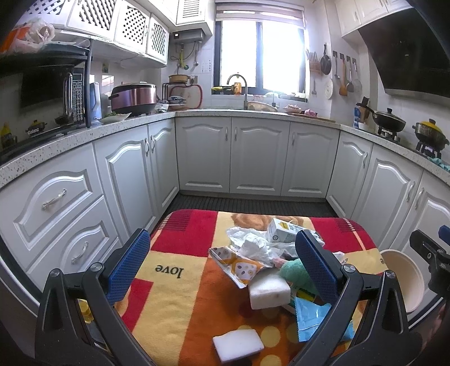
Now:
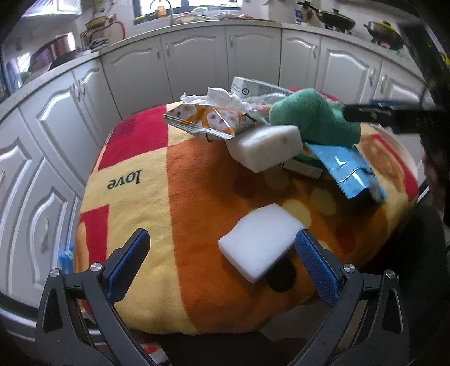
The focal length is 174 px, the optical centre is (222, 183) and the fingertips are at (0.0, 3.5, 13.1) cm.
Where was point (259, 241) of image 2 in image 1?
[235, 346]
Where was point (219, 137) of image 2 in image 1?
[238, 283]
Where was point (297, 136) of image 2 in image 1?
[287, 295]
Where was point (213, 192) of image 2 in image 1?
[224, 306]
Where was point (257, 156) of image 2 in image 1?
[255, 302]
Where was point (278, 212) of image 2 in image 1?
[254, 335]
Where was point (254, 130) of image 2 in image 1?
[265, 278]
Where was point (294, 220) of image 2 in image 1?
[259, 342]
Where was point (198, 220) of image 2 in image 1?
[208, 320]
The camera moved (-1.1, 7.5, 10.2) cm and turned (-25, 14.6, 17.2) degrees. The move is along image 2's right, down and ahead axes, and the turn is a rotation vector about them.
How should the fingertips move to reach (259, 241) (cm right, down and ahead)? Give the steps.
In image 1: (235, 346)
Lens distortion: too large to triangulate
Estimated depth ≈ 12.1 cm
Right of the camera ≈ 2.7 cm
Down from the camera ≈ 4.2 cm
From the fingertips = (right, down, depth) - fingertips = (2.7, 4.2, 12.1) - (0.0, 3.5, 13.1) = (2.7, 0.7, -1.0) cm
Would the fingertips close on that exact spot? maybe
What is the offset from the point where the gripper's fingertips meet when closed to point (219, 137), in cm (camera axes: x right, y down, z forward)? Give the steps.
In image 1: (238, 283)
Lens distortion: too large to triangulate
Estimated depth ≈ 15.4 cm
Right of the camera = (x - centre x) × depth / focal length = (219 - 222) × 15.4 / 174 = -0.3 cm
Down from the camera = (y - centre y) × depth / focal length = (137 - 183) × 15.4 / 174 = -4.1 cm
From the fingertips = (right, down, depth) - fingertips = (-0.3, -4.1, 15.4) - (0.0, 3.5, 13.1) = (-0.3, -7.6, 2.3) cm
Would the fingertips close on that exact spot? no
